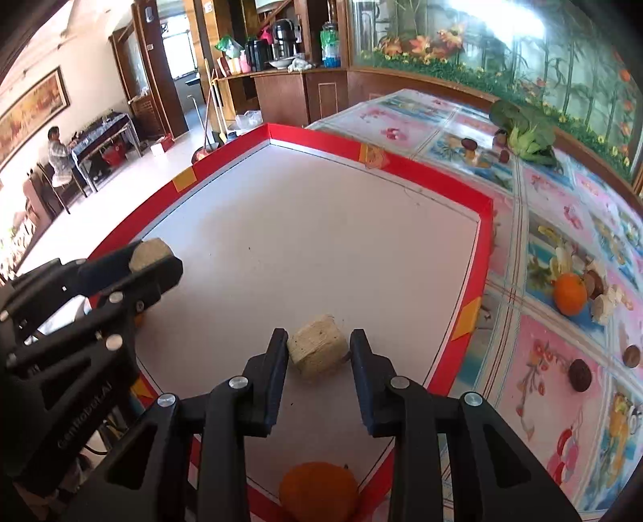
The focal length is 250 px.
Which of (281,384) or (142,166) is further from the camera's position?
(142,166)

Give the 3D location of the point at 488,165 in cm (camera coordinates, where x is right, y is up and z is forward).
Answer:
(23.3, 14.6, 25.8)

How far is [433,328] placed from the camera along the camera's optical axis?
134 mm

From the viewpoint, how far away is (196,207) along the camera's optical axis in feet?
0.686

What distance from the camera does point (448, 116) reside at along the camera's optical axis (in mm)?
378

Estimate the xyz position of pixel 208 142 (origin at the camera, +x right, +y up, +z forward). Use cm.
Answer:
(-102.5, 119.9, 191.7)

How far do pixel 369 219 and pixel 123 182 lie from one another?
10.228ft

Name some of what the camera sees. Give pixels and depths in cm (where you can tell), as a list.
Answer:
- tan cube [318, 349]: 10.4 cm
- tablecloth [555, 361]

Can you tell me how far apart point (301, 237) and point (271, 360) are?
107 mm

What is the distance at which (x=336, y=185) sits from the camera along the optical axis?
216 millimetres

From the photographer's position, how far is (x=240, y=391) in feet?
0.231

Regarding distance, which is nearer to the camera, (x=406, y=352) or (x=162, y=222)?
(x=406, y=352)

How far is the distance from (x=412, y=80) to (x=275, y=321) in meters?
1.330

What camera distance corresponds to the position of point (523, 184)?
23.3cm

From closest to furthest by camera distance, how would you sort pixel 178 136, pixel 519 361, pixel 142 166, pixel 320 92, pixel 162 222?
pixel 519 361
pixel 162 222
pixel 320 92
pixel 142 166
pixel 178 136

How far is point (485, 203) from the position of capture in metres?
0.174

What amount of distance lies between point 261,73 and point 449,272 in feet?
5.344

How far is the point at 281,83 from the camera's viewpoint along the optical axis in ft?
3.780
